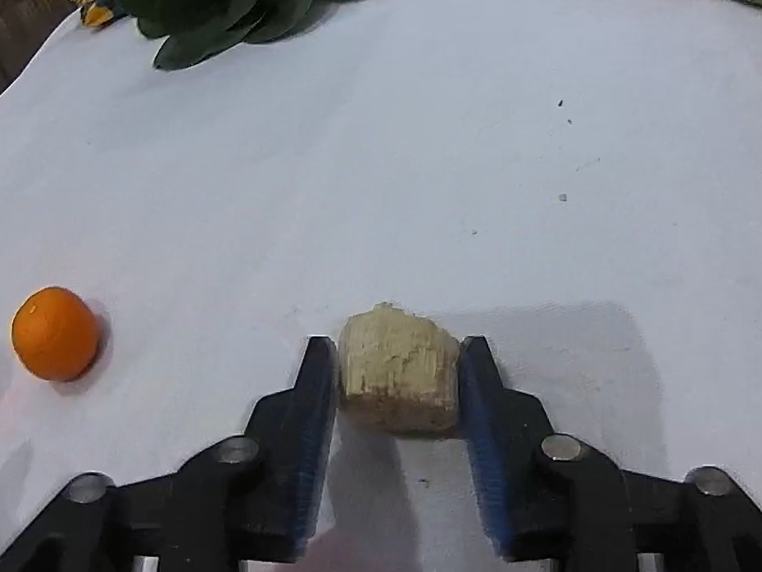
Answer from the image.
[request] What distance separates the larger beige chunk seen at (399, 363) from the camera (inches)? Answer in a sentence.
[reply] The larger beige chunk seen at (399, 363) is at a depth of 4.3 in.
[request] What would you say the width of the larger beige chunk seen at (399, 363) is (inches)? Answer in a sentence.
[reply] The larger beige chunk seen at (399, 363) is roughly 1.0 in across.
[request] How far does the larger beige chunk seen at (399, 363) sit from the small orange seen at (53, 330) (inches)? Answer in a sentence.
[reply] From the small orange seen at (53, 330) to the larger beige chunk seen at (399, 363) it is 4.7 in.
